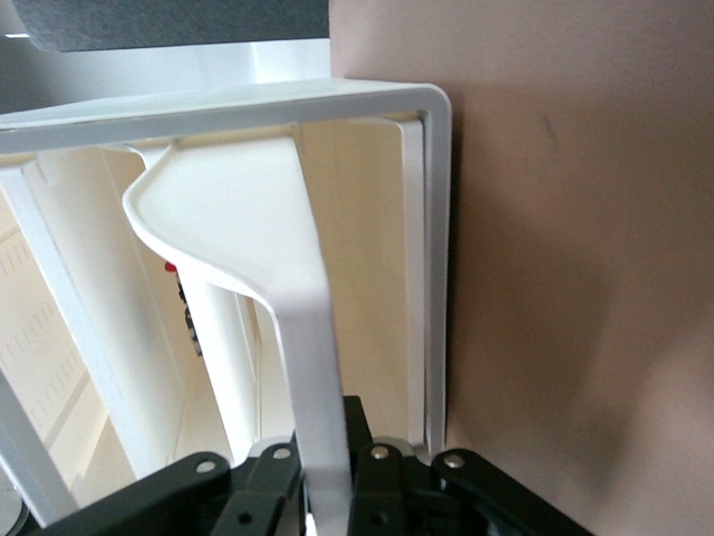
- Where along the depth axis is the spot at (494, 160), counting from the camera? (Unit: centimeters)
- Roughly 20.7 cm
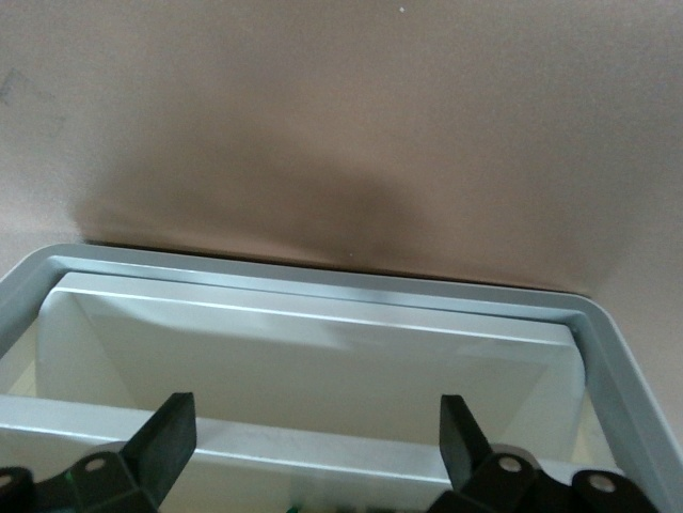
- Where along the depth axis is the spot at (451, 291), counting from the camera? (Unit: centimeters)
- Roughly 19.7 cm
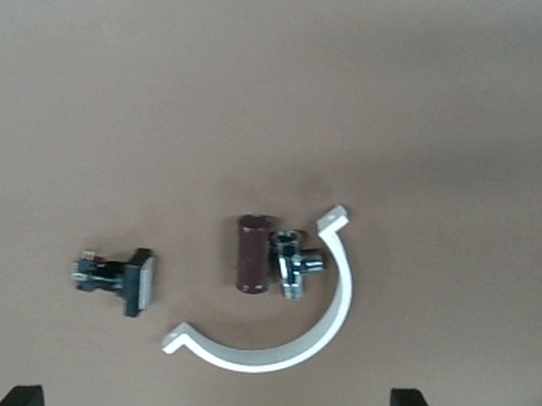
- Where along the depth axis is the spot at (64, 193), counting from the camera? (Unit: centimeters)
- Roughly 47.7 cm
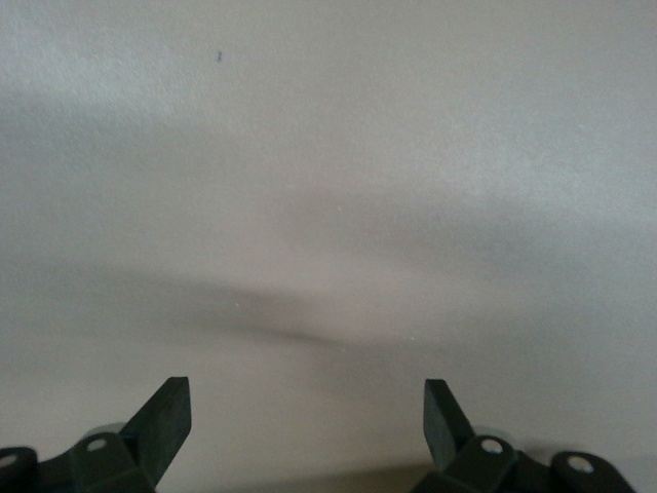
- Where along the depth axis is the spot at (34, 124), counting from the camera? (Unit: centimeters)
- Roughly 18.4 cm
